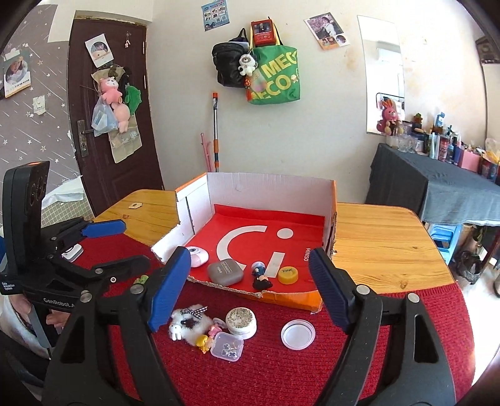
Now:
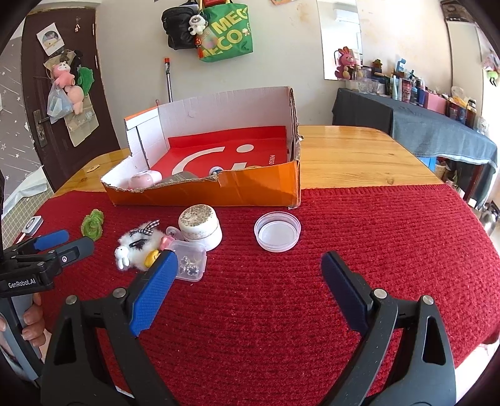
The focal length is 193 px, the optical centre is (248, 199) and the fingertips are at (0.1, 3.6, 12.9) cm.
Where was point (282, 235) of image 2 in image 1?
[300, 338]
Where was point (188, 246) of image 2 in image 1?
[231, 336]
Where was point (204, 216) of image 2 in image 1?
[247, 321]
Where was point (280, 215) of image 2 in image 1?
[302, 321]
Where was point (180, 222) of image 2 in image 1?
[227, 321]
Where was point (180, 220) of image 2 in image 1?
[227, 319]
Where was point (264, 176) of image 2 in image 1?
[296, 297]
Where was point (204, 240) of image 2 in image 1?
[243, 335]
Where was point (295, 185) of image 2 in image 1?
[319, 302]
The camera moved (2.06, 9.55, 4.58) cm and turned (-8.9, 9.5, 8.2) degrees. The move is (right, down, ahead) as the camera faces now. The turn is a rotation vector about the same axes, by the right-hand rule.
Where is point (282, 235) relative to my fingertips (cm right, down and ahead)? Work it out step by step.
Same point in image 1: (300, 338)
Lens distortion: too large to triangulate
Depth by eye ≈ 16.8 cm
Right of the camera ≈ 3.1 cm
Down from the camera ≈ 3.3 cm
Offset = (right, down, depth) - fingertips = (3.1, 3.3, 16.8) - (0.1, 3.6, 12.9) = (3.0, -0.3, 3.9) cm
Is that point where the fingertips would close? no
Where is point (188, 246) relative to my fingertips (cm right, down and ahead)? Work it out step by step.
Same point in image 1: (231, 336)
Lens distortion: too large to triangulate
Depth by eye ≈ 15.6 cm
Right of the camera ≈ -5.1 cm
Down from the camera ≈ 4.0 cm
Offset = (right, down, depth) - fingertips = (-5.1, 4.0, 15.6) - (0.1, 3.6, 12.9) = (-5.2, 0.4, 2.7) cm
Is that point where the fingertips would close? no
